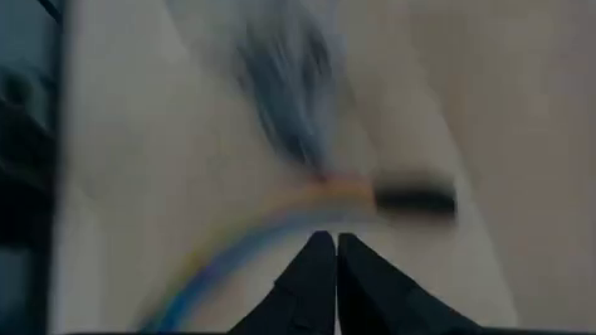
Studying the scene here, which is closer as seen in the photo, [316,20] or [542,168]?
[542,168]

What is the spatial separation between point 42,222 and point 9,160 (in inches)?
1.89

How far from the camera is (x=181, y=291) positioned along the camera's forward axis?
22.2 centimetres

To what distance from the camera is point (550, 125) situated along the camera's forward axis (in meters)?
0.216

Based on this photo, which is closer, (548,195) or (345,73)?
(548,195)

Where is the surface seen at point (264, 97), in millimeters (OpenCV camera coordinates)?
(-22, -45, 264)

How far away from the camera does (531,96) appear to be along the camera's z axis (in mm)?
225

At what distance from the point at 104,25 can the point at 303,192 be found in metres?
0.226

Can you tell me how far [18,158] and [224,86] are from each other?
13.4 cm

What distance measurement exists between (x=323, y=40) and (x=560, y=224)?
17.3 centimetres

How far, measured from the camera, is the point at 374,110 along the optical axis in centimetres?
24.3

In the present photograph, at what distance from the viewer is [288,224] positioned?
22.5cm

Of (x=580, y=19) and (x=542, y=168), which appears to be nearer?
(x=542, y=168)

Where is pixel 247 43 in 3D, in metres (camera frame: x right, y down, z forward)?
(-0.036, -0.086, 0.286)

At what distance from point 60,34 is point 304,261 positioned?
0.347 metres

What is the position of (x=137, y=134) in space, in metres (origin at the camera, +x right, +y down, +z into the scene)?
(-0.109, -0.023, 0.275)

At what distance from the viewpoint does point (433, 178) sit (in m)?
0.218

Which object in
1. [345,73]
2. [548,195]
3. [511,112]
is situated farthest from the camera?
[345,73]

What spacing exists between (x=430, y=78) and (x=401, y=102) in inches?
0.90

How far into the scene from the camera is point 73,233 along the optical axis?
0.254m

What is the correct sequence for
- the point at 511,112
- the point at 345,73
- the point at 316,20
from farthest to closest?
the point at 316,20
the point at 345,73
the point at 511,112

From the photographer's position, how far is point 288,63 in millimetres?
271

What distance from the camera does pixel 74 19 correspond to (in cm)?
34.0
